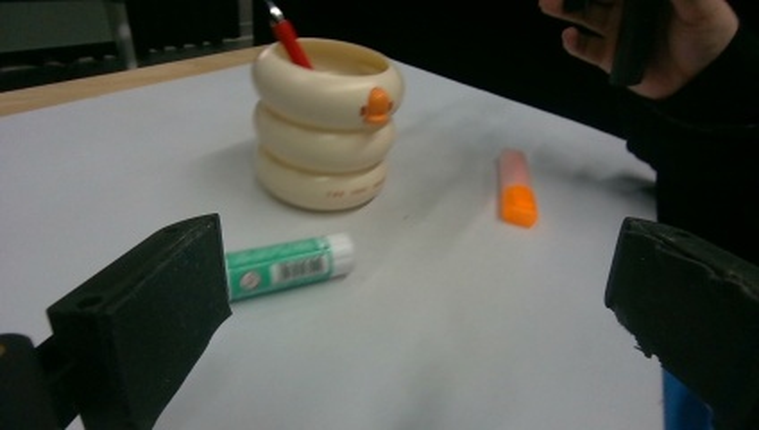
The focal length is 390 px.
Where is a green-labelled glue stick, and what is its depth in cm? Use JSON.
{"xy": [283, 266], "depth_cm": 20.9}
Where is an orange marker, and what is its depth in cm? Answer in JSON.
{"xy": [518, 197], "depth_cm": 31.9}
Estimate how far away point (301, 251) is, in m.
0.216
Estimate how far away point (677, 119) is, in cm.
32.3
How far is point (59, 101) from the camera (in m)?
0.389
